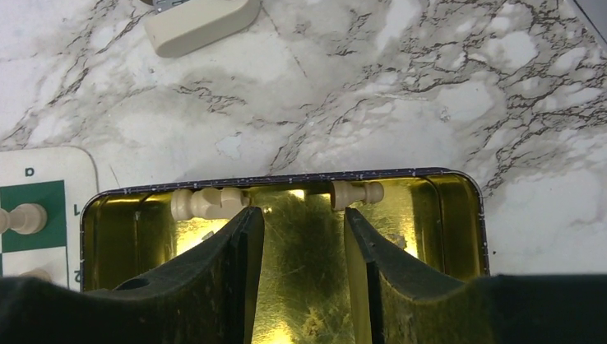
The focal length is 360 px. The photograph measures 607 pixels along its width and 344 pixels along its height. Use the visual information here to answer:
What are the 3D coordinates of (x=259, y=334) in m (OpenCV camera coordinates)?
(-0.024, 0.090, 0.198)

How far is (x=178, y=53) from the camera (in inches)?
8.04

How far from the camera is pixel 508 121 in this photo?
203mm

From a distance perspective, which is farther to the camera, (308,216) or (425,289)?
(308,216)

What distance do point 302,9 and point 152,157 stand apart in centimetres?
12.3

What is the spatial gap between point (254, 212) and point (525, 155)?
163 mm

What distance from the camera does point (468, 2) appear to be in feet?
0.684

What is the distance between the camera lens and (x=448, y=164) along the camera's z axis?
20.3 centimetres

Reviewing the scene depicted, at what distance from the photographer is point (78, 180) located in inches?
8.13

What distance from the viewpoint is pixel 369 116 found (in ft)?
0.675

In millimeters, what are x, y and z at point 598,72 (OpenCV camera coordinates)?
(175, -59, 204)

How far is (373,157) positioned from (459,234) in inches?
2.45

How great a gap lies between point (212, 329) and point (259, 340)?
0.437ft

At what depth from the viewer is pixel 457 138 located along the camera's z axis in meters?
0.203

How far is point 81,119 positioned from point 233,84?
9.0 centimetres

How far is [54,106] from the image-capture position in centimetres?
21.1

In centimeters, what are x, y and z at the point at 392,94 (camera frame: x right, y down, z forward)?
(5.2, -4.5, 20.6)

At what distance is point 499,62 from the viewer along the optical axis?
0.675 feet

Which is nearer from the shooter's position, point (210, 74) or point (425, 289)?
point (425, 289)

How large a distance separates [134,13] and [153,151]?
0.084m

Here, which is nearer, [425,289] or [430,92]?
[425,289]
